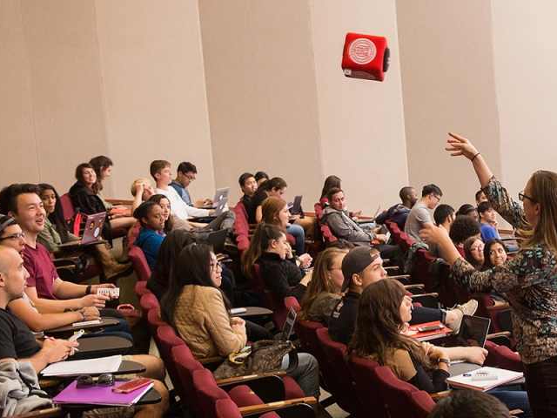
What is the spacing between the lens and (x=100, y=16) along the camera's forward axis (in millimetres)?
7444

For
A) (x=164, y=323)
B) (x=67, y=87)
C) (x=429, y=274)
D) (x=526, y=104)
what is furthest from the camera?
(x=526, y=104)

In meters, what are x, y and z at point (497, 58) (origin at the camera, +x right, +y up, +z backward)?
(2.83, 1.94, -8.40)

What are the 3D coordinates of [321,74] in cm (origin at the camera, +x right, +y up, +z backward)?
(53, 166, -804)

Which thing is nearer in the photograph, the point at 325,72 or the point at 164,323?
the point at 164,323

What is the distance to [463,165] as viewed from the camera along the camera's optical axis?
8481 millimetres

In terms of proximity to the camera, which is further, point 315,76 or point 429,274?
point 315,76

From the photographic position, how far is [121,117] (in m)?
7.50

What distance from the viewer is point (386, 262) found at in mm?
4909

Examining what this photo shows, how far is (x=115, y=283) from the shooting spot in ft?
13.6

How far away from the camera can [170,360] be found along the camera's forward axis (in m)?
2.25

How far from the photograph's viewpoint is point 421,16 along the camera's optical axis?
857 centimetres

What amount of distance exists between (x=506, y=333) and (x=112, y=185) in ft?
17.8

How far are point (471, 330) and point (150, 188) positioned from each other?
3.51 meters

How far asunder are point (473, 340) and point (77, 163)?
5.69 meters

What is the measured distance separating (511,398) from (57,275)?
7.22ft

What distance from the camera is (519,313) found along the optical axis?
69.9 inches

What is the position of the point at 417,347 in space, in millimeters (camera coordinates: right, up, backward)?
(440, -440, -2060)

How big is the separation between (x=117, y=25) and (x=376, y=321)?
6394 millimetres

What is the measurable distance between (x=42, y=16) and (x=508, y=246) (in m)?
5.39

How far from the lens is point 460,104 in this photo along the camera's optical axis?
335 inches

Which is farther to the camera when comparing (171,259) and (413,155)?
(413,155)

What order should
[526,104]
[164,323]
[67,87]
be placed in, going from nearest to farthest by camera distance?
[164,323] → [67,87] → [526,104]
